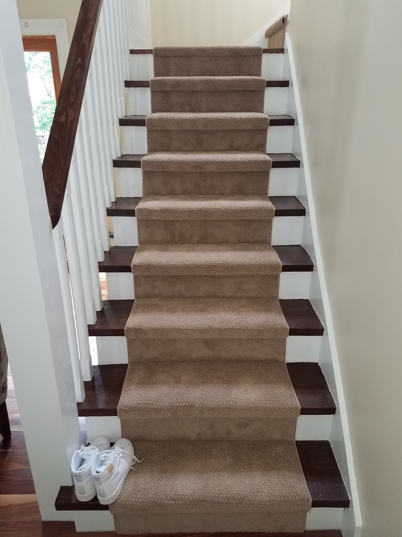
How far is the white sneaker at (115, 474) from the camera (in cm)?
151.5
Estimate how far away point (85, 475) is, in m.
1.486
